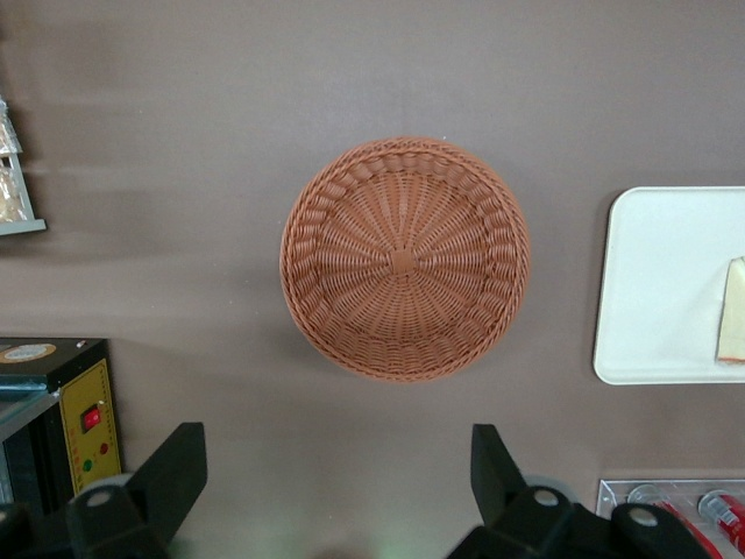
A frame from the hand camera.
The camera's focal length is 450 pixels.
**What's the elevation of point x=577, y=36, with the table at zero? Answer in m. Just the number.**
0.000

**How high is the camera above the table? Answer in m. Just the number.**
0.576

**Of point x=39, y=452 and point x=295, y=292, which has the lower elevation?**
point x=295, y=292

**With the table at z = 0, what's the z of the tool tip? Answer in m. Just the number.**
0.429

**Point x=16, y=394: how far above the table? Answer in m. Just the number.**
0.124

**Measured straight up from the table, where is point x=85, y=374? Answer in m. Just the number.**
0.056

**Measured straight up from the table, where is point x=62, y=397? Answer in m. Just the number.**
0.102

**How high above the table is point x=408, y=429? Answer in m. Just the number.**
0.000

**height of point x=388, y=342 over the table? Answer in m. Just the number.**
0.015

